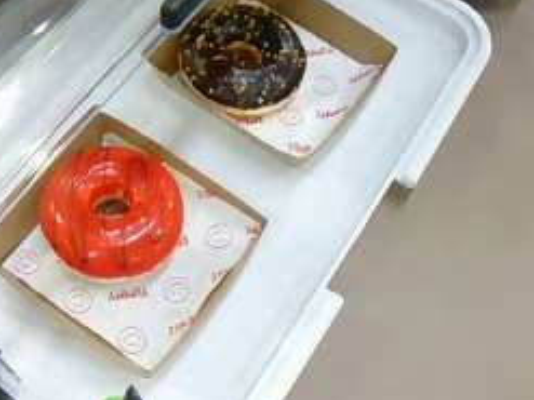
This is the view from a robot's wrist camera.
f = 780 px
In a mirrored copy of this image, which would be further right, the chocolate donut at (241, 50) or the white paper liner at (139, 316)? the white paper liner
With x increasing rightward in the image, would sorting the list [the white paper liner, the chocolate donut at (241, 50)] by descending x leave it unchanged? no
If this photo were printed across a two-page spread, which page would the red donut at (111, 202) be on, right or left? left
